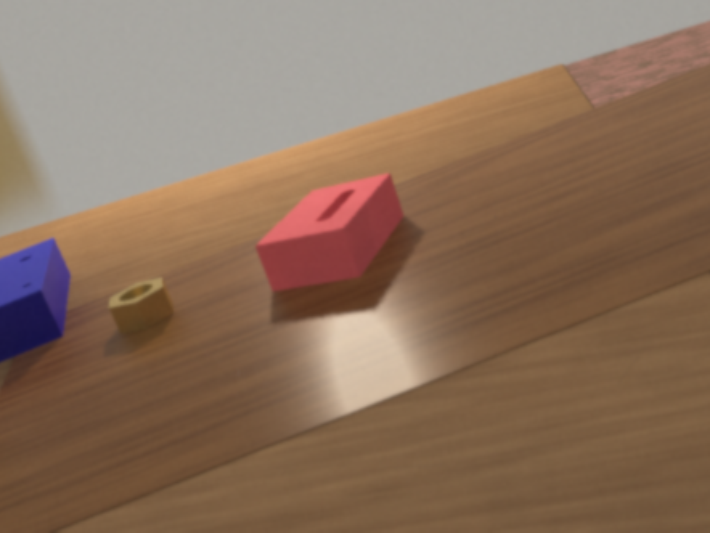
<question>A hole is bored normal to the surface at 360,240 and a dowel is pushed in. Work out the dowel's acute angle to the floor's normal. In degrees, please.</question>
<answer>90 degrees</answer>
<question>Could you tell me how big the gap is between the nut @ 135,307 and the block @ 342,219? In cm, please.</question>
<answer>6.2 centimeters</answer>
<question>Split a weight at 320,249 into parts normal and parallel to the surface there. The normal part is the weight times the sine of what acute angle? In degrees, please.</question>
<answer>0 degrees</answer>
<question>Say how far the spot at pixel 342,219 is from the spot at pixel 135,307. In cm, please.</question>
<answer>12.4 centimeters</answer>
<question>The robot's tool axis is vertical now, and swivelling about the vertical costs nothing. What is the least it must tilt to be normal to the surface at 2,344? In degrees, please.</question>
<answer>90 degrees</answer>
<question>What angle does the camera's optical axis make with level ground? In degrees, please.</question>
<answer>19 degrees</answer>
